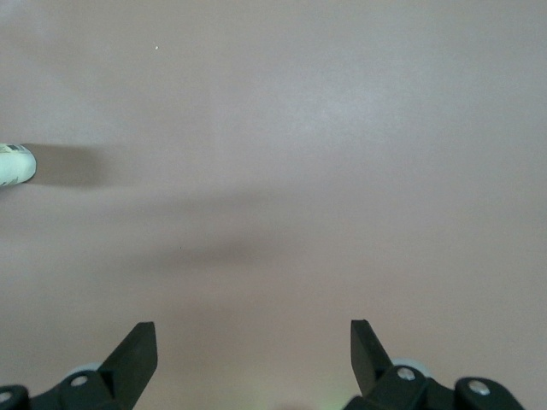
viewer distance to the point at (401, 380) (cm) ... 10.1
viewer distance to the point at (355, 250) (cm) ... 63.1
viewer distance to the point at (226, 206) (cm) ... 61.9
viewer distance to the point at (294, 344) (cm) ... 67.1
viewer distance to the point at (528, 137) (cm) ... 58.4
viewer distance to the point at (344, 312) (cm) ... 65.6
